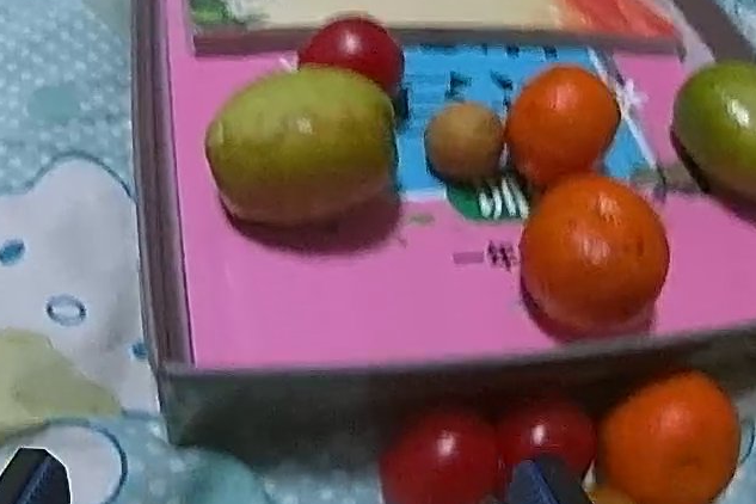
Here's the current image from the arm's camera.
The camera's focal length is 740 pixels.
> To close the gap between the small yellow-brown round fruit near (466, 133) and the green fruit near (300, 143) by moving only the small yellow-brown round fruit near (466, 133), which way should the arm slide it in the image, left or right?
left
> Viewing this photo the right way up, on which side of the small yellow-brown round fruit near (466, 133) does the green fruit near (300, 143) appear: left or right?
left
> If this photo were flipped upside down, would the small yellow-brown round fruit near (466, 133) appear below the tomato near (440, 472)?
yes
